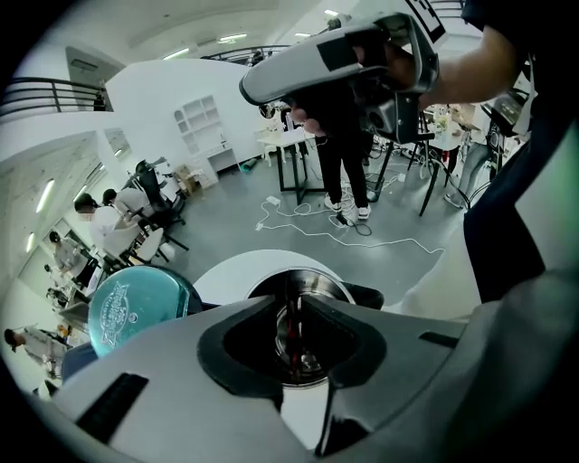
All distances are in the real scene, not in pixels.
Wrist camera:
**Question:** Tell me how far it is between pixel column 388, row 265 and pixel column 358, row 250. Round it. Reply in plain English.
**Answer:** The distance is about 30 cm.

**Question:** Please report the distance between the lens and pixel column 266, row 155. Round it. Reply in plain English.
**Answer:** Around 321 cm.

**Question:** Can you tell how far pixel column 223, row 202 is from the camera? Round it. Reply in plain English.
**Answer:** Looks like 231 cm.

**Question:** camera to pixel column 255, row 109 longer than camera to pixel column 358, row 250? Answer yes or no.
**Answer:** Yes.

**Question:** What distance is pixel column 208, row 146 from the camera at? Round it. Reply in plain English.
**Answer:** I'd estimate 292 cm.

